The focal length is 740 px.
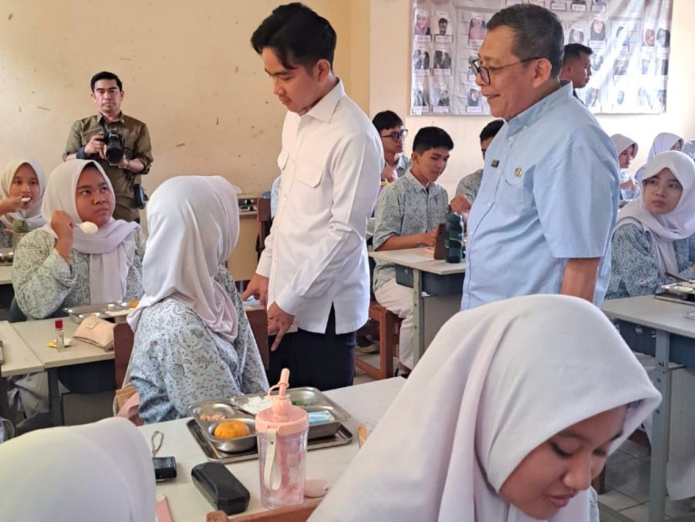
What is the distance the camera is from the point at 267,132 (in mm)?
6184

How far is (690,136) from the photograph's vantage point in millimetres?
7852

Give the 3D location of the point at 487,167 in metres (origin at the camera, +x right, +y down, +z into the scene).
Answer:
(0.40, -0.26, 2.09)

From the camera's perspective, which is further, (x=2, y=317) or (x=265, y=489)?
(x=2, y=317)

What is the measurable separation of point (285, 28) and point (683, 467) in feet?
6.67

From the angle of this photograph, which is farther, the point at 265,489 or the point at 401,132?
the point at 401,132

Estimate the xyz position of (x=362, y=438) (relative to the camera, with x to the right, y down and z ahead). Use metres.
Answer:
(0.03, 0.37, 1.56)

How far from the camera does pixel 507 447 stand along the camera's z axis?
2.96 ft

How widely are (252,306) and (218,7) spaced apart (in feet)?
12.5

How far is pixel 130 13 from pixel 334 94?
3.82 metres

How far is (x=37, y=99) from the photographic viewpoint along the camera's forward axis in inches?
211

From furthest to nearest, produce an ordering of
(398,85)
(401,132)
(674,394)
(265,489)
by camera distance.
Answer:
1. (398,85)
2. (401,132)
3. (674,394)
4. (265,489)

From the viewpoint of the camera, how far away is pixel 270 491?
51.8 inches

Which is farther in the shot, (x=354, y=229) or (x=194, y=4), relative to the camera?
(x=194, y=4)

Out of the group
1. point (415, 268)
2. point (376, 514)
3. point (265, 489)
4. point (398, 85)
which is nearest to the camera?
point (376, 514)

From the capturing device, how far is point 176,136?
5.84 m

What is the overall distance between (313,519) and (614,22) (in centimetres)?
708

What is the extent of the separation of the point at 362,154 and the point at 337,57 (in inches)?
166

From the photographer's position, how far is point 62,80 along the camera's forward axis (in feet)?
17.7

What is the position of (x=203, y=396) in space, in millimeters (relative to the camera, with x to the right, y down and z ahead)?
(-345, 324, 1772)

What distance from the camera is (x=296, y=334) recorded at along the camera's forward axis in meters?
2.39

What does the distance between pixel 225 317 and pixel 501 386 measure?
47.5 inches

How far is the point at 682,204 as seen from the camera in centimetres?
342
